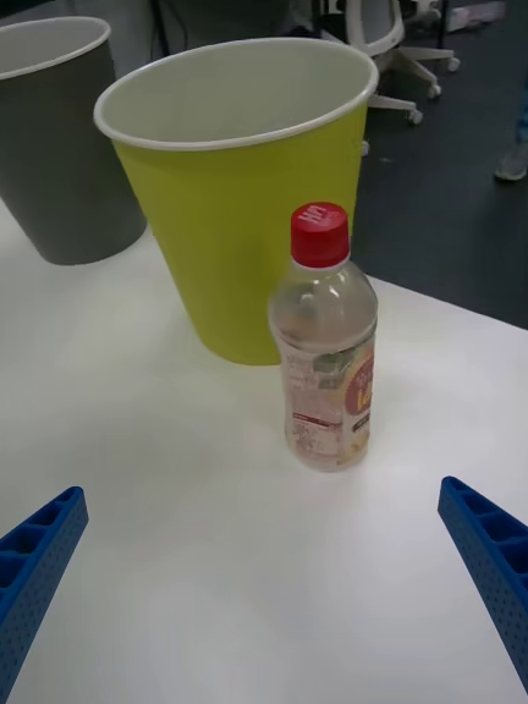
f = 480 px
Give the pixel coordinates of a bottle.
(325,346)
Range to the green bin located at (240,182), in inches?
12.1
What depth does the camera see point (380,516) at, in inches?
13.9
From this vantage point, how far off is point (520,28), in inches?
130.4
